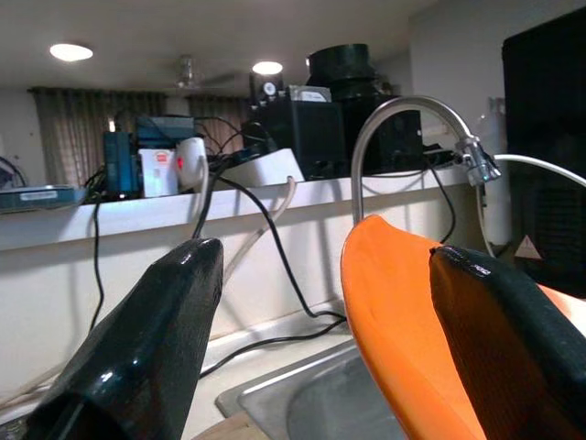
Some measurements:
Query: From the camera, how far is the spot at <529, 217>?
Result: That's 635 millimetres.
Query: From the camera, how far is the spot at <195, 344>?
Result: That's 79 millimetres.
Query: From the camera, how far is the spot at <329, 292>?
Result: That's 614 millimetres.
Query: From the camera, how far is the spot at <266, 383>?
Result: That's 451 millimetres.
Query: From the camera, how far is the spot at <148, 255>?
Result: That's 447 millimetres.
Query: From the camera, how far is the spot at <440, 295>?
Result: That's 96 millimetres.
